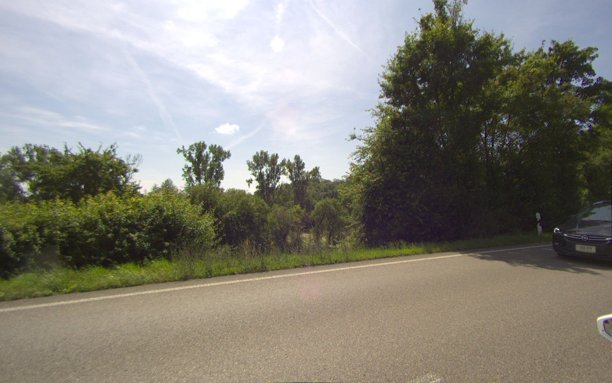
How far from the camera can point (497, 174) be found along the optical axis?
15.8 meters

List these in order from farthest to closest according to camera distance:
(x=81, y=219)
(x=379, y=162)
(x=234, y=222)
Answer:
(x=234, y=222), (x=379, y=162), (x=81, y=219)

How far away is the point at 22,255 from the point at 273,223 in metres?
26.3

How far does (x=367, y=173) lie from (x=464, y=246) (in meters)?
3.84

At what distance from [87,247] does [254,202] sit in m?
24.2

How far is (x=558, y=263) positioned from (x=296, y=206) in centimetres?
2751

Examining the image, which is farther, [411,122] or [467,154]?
[467,154]

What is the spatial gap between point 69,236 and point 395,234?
10457 mm

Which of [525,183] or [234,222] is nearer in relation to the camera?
[525,183]

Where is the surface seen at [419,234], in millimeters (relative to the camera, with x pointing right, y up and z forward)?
(4078, -1412, 11482)

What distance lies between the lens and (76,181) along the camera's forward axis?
73.1 ft

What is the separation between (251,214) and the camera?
29.7 meters

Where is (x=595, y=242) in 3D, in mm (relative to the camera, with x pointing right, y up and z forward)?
(7378, -1197, 8056)

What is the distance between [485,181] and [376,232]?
7098mm

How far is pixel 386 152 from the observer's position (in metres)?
12.0

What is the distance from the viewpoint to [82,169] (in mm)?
21808

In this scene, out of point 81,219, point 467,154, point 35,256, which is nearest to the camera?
point 35,256

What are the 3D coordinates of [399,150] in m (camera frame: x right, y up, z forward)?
(3.42, 1.56, 11.74)

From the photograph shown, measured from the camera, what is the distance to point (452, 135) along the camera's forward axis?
40.7 feet

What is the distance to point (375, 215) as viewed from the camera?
1168 centimetres

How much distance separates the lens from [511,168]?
619 inches

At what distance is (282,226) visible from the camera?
3241 centimetres

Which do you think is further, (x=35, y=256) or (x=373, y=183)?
(x=373, y=183)
